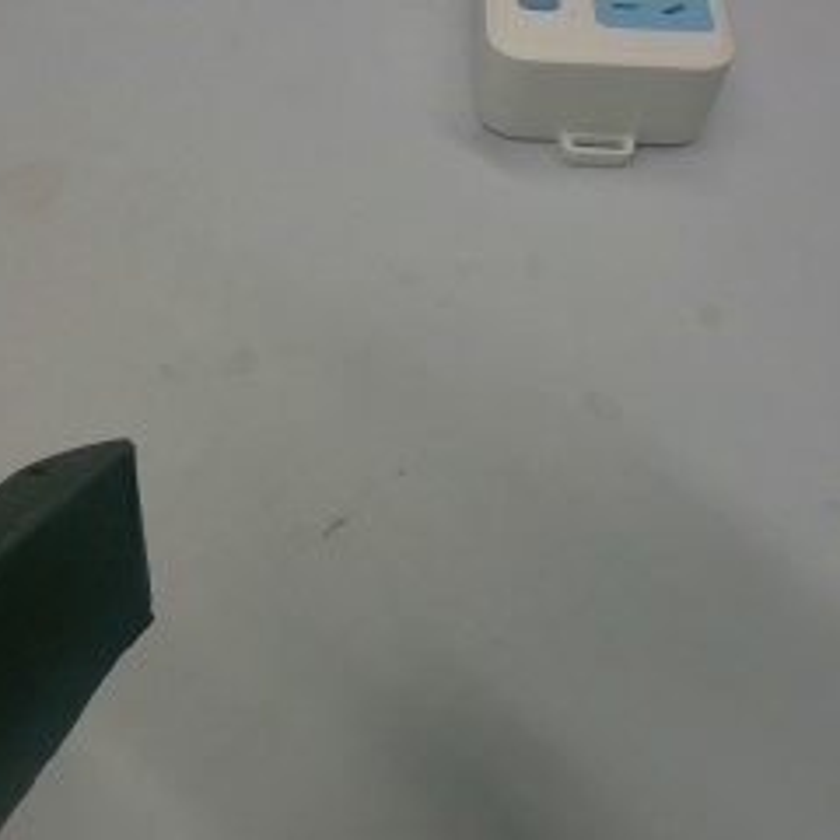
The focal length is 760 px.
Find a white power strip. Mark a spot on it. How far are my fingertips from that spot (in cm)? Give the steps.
Where the fingertips would meet: at (499, 463), depth ≈ 11.2 cm
White power strip: at (603, 71), depth ≈ 20.9 cm
Forward = object depth - fingertip depth = 20.9 - 11.2 = 9.7 cm
Right of the fingertips ≈ 3.6 cm
Down from the fingertips ≈ -10.3 cm
Straight-line distance = √(forward² + right² + down²) = √(9.7² + 3.6² + (-10.3)²) = 14.6 cm
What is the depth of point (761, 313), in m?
0.20
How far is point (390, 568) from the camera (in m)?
0.16
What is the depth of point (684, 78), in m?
0.21
